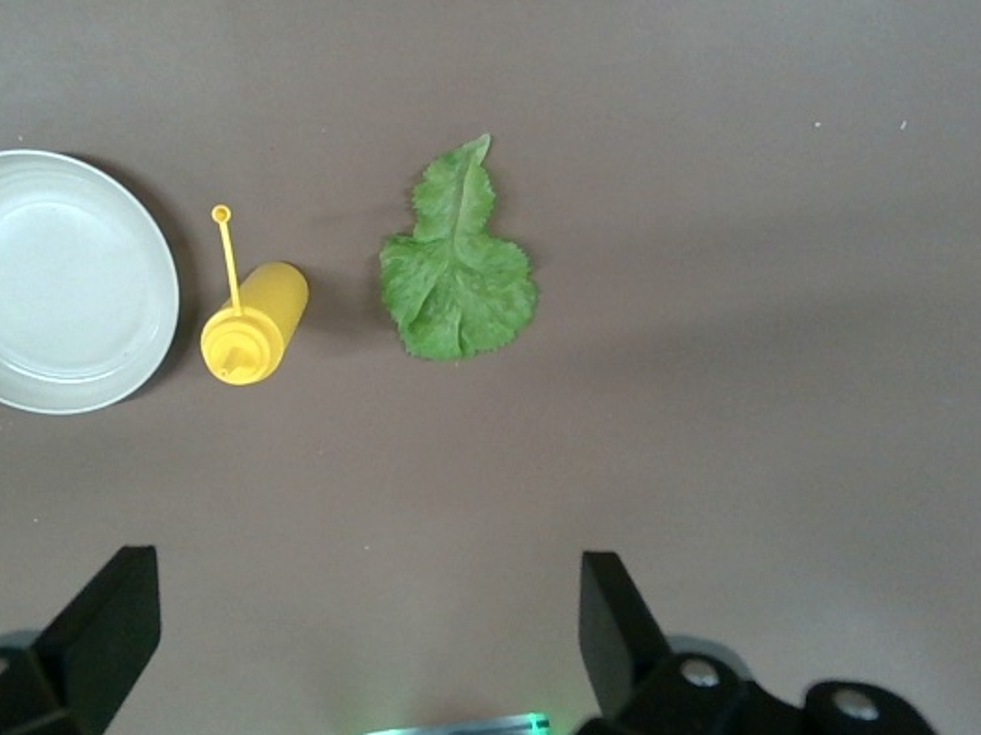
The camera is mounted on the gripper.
Prompt: gripper to the lettuce leaf @ (456, 255) move?? left right up down fwd back
[cm]
Response: right: 3.9 cm, up: 5.4 cm and forward: 37.1 cm

